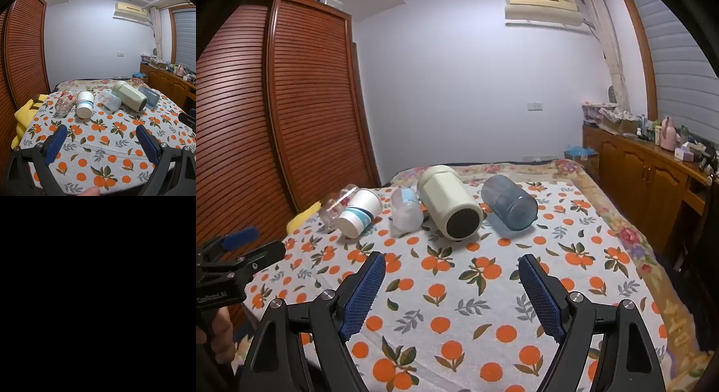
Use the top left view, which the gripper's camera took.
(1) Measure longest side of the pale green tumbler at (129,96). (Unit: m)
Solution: 0.147 metres
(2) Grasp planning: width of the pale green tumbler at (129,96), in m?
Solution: 0.076 metres
